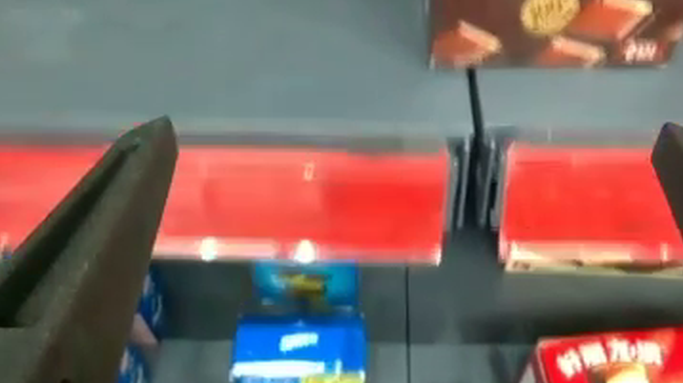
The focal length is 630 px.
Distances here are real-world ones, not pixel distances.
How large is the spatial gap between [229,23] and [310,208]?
0.082 m

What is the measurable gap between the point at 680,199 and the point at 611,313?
52.5 cm

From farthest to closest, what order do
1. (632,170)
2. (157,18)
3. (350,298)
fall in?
(350,298) > (157,18) > (632,170)

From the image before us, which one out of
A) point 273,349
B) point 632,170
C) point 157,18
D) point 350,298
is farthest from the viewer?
point 350,298

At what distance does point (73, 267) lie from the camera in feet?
0.284

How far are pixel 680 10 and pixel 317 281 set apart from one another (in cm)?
40.9

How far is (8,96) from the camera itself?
0.732 feet

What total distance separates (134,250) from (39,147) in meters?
0.134

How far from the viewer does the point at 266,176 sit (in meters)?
0.210

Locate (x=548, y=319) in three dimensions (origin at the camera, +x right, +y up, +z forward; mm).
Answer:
(195, -120, 585)

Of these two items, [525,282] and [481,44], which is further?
[525,282]

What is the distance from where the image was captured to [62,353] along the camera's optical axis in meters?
0.079

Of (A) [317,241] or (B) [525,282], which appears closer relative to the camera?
(A) [317,241]

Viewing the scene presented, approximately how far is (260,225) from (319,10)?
0.292 feet

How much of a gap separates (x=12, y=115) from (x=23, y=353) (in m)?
0.169

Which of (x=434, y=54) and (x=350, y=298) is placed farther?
(x=350, y=298)

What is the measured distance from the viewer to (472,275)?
615 millimetres

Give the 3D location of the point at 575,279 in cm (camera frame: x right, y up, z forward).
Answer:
(23.0, -8.6, 60.6)

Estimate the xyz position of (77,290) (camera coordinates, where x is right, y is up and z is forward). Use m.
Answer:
(-0.034, -0.013, 0.083)

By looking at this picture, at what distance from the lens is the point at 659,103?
0.686 ft

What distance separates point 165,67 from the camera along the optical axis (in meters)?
0.229

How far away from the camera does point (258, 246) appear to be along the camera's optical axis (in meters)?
0.228

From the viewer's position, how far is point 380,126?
209 millimetres
